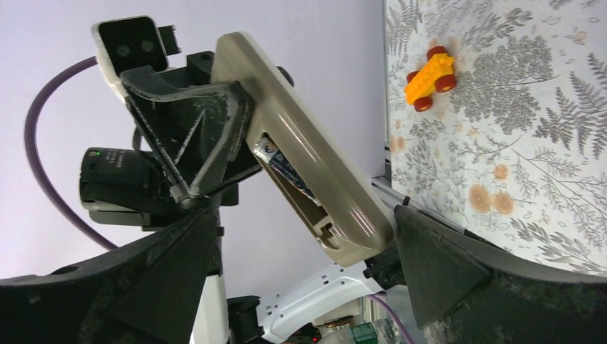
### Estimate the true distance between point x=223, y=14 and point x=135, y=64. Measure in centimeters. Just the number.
45.8

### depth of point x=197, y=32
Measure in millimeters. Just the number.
625

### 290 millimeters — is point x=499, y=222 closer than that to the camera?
no

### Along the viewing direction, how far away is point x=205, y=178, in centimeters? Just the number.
18.2

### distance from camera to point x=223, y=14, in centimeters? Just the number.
62.7

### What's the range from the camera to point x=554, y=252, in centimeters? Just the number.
32.5

